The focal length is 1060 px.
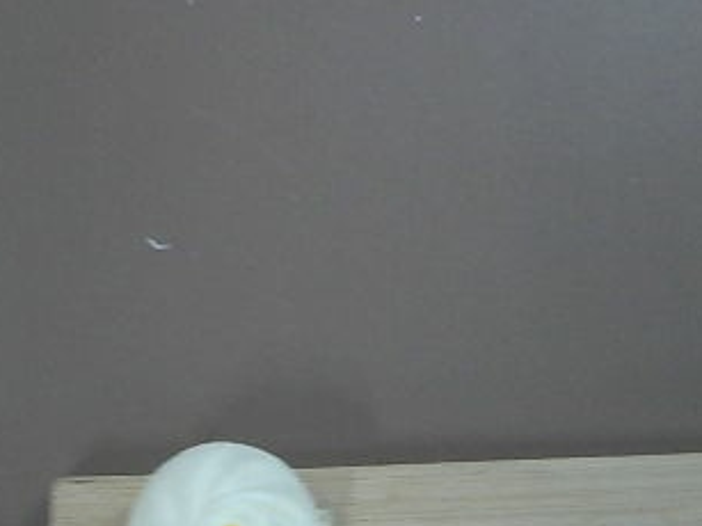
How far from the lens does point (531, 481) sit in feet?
1.20

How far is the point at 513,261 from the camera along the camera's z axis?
1.311ft

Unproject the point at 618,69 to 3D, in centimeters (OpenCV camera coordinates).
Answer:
(10.1, -7.3, 42.4)

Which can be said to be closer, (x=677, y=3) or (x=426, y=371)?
(x=426, y=371)

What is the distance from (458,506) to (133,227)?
14.8cm

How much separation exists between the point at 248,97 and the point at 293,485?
5.89 inches

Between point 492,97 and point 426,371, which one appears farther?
point 492,97

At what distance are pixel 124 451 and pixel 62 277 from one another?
0.211 ft

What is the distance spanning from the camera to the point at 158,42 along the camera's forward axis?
0.39 m

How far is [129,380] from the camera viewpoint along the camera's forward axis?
35.9 centimetres

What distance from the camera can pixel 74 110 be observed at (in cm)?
37.9

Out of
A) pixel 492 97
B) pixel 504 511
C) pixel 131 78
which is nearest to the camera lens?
pixel 504 511

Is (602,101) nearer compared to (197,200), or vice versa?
(197,200)

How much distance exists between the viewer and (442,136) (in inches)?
15.95

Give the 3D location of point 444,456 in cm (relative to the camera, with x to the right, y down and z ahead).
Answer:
(3.3, 6.8, 37.8)

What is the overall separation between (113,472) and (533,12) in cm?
23.5

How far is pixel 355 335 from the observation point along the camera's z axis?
382mm

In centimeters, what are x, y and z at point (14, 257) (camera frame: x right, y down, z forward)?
(-11.7, -0.2, 36.2)

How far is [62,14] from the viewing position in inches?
15.26

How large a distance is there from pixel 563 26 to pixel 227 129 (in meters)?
0.14

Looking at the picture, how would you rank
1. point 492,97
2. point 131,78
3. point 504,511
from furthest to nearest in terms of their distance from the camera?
point 492,97 → point 131,78 → point 504,511

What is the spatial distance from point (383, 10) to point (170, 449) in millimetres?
183

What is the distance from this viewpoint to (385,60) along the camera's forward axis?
1.337ft
